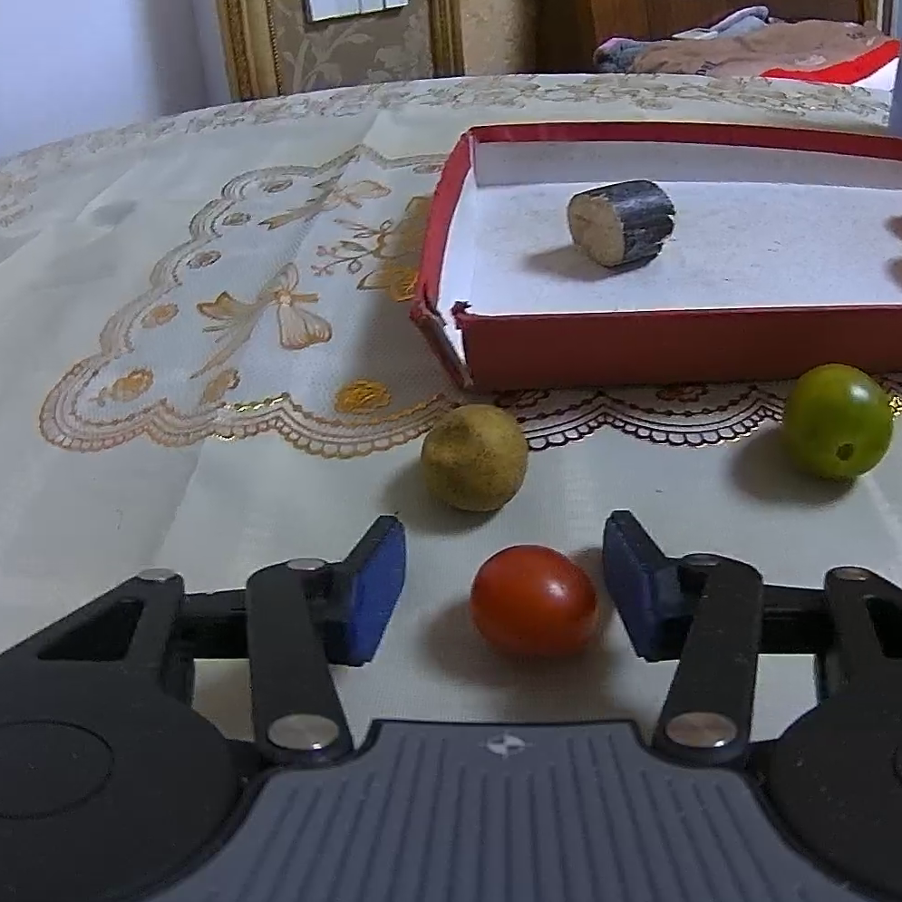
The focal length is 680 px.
For someone standing across from the camera and looking straight back at it, is the small red tomato at 533,603 to the right or left of the green fruit at 839,414? right
In the camera image, the green fruit at 839,414 is absent from which side of the small red tomato at 533,603: right or left? left
